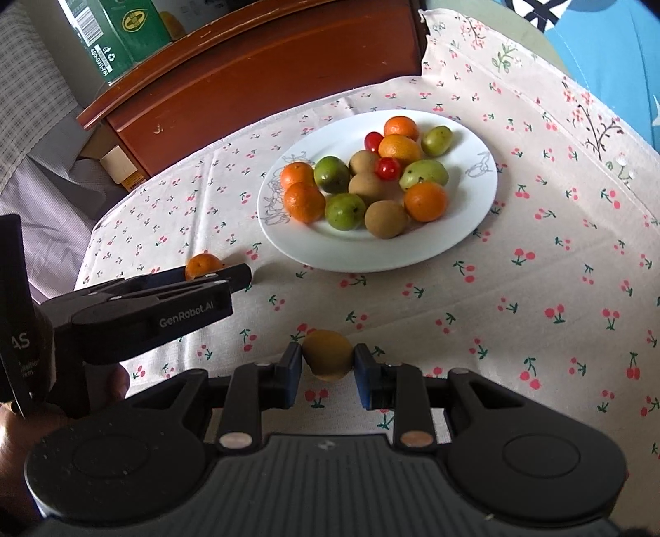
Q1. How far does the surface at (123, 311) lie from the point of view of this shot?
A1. 11.4cm or so.

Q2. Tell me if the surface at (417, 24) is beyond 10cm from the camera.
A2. Yep.

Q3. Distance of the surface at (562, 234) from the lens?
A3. 16.8cm or so.

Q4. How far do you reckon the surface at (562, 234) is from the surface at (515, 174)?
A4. Straight line: 7.2cm.

